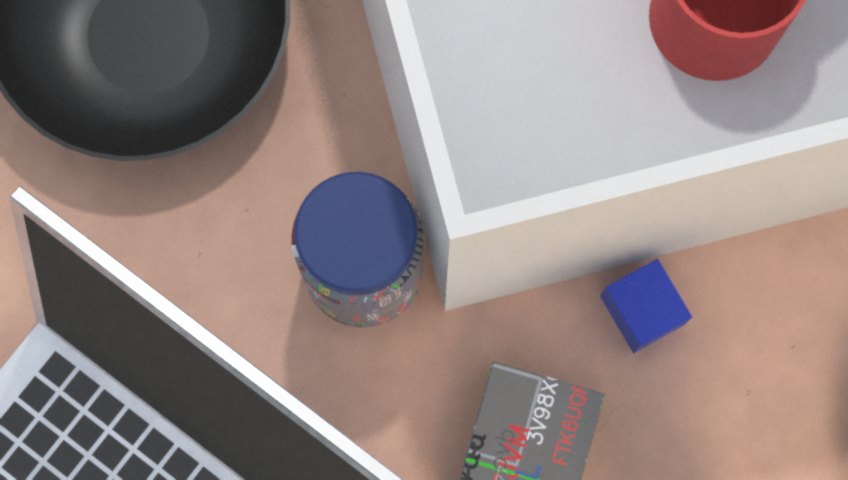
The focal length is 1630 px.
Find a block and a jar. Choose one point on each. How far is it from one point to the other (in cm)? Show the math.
Block: pixel (645, 305), depth ≈ 96.2 cm
Jar: pixel (359, 248), depth ≈ 88.3 cm
Difference across the image ≈ 16.9 cm
Depth difference = 96.2 - 88.3 = 7.9 cm
Total distance = √(difference across the image² + depth difference²) = √(16.9² + 7.9²) = 18.7 cm
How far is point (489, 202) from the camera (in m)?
1.006
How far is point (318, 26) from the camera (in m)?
1.032
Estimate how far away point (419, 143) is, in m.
0.825
